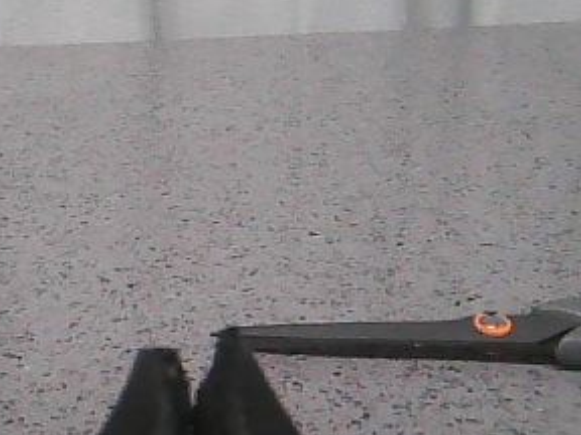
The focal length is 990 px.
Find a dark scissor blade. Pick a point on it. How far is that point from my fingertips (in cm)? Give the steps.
Where the fingertips would meet: pixel (191, 419), depth ≈ 11.6 cm
Dark scissor blade: pixel (335, 339), depth ≈ 29.2 cm
Ahead = object depth − fingertip depth = 29.2 − 11.6 = 17.6 cm
Right of the fingertips ≈ 4.2 cm
Down from the fingertips ≈ 2.6 cm
Total distance = √(ahead² + right² + down²) = √(17.6² + 4.2² + 2.6²) = 18.3 cm
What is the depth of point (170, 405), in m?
0.097
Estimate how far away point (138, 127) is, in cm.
47.0
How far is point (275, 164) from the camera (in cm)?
42.6
